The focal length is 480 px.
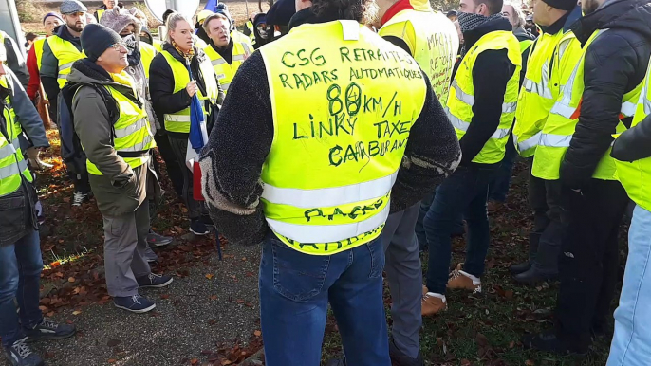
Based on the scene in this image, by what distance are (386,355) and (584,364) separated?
1648 millimetres

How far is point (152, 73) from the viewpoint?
4605 millimetres

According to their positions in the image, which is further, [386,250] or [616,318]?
[386,250]

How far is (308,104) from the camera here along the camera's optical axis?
162 centimetres

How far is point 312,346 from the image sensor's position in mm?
1962

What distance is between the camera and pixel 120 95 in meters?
3.53

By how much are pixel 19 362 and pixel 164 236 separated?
6.72ft

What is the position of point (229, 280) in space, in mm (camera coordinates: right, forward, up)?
(-881, 4375, -890)

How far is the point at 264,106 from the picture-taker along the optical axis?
5.17 ft

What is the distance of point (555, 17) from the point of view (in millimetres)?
3410

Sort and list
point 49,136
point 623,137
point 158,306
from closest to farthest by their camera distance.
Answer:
point 623,137, point 158,306, point 49,136

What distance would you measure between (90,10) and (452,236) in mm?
21572

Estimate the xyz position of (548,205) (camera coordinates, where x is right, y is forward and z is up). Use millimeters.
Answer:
(1881, 4043, -189)

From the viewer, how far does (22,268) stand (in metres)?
3.33

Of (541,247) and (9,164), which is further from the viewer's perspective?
(541,247)

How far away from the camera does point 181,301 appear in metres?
4.05

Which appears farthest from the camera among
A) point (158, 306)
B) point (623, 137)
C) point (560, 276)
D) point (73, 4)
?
point (73, 4)

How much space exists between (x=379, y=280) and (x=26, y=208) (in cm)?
238

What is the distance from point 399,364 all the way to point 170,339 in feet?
5.60

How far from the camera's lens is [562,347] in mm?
3141

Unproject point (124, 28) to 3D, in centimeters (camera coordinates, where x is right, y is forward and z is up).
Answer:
(-203, 484, 156)

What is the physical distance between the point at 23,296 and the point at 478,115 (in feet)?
11.4

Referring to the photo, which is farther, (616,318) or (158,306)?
(158,306)
